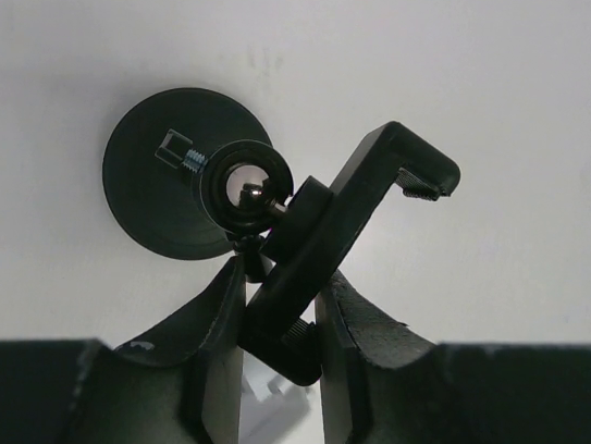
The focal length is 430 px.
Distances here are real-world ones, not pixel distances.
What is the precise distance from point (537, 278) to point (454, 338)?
10.1cm

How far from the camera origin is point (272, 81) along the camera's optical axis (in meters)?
0.29

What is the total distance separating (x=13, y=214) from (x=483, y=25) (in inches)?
14.55

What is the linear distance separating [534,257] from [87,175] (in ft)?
1.25

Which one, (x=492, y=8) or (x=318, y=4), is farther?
(x=492, y=8)

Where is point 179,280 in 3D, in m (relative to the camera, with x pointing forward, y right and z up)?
(0.295, -0.081, -0.040)

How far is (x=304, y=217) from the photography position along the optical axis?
117 mm

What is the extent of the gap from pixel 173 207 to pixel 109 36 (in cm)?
11.3

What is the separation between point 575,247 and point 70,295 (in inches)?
17.16

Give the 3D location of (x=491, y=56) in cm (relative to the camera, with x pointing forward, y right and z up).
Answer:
(34.8, 16.0, 13.6)

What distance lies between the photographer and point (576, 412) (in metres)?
0.03

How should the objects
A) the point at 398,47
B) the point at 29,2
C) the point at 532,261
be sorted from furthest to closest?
the point at 532,261
the point at 398,47
the point at 29,2

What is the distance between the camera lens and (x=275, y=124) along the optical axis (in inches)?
11.84

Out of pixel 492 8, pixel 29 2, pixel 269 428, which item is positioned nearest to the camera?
pixel 269 428

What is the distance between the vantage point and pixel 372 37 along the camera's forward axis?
1.029 feet

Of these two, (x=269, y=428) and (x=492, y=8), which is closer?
(x=269, y=428)

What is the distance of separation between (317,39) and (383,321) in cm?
26.0

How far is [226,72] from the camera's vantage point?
285 mm

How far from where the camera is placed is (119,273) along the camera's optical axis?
0.925ft

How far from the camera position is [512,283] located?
1.281 ft

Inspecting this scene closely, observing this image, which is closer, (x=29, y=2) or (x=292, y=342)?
(x=292, y=342)

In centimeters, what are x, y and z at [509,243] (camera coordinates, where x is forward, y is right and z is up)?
(38.3, 19.1, -1.9)

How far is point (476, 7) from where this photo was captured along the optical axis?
0.34 m
